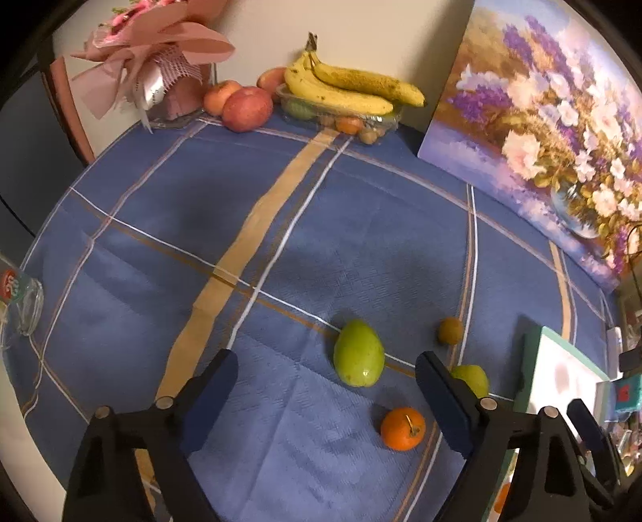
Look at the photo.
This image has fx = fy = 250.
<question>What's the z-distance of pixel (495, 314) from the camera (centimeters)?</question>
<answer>Pixel (495, 314) sits about 22.6 cm away.</answer>
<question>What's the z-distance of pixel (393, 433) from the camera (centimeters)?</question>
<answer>Pixel (393, 433) sits about 15.1 cm away.</answer>
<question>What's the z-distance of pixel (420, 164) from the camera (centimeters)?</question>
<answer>Pixel (420, 164) sits about 31.6 cm away.</answer>
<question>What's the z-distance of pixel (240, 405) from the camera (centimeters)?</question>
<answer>Pixel (240, 405) sits about 16.8 cm away.</answer>
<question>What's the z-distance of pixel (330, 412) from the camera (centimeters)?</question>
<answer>Pixel (330, 412) sits about 17.4 cm away.</answer>
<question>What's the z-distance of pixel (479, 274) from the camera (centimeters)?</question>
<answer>Pixel (479, 274) sits about 24.3 cm away.</answer>
